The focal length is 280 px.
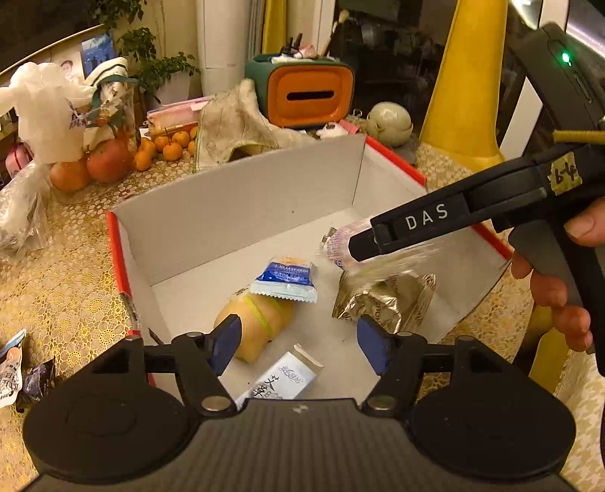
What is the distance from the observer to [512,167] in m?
0.085

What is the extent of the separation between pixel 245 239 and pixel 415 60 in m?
3.046

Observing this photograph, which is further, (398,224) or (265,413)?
(398,224)

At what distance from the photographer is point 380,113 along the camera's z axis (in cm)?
47.8

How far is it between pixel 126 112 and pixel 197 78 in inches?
53.24

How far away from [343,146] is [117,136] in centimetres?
37.9

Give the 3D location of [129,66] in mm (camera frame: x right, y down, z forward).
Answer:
(-1008, -1097, 1181)

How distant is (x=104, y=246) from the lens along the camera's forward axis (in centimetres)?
31.1

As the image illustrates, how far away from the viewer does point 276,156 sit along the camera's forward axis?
0.864ft

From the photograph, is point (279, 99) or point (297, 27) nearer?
point (279, 99)

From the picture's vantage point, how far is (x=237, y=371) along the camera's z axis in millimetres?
227

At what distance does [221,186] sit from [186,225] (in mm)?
50

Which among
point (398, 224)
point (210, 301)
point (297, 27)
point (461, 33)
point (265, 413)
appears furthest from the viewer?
point (297, 27)

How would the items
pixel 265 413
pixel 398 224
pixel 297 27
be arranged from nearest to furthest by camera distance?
pixel 265 413
pixel 398 224
pixel 297 27

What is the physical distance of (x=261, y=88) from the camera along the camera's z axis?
44.3 centimetres

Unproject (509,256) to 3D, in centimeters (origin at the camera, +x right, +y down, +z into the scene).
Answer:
(18.1, 0.4, 19.6)

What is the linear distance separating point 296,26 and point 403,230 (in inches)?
63.66

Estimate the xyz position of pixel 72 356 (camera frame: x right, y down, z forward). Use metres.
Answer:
(-0.239, 0.109, 0.209)

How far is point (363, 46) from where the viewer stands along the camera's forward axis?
6.226 ft

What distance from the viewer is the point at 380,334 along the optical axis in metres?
0.102

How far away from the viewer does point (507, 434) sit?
1.53 inches

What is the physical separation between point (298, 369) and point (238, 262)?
14.8 cm
